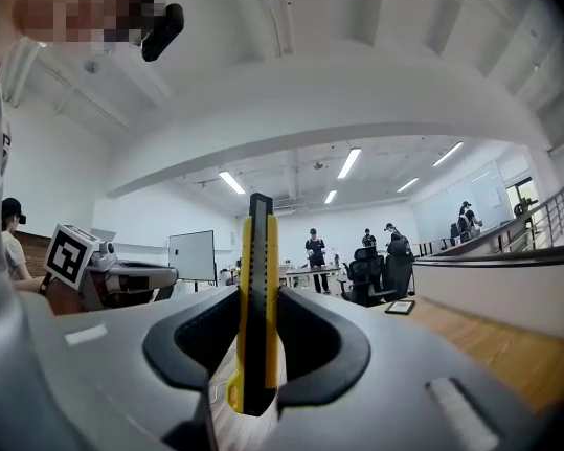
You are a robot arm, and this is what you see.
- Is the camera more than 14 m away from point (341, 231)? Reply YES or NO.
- NO
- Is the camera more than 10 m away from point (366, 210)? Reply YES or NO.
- NO
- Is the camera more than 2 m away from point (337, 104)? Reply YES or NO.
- NO
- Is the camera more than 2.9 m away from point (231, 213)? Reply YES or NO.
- YES
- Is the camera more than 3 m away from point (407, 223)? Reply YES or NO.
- YES
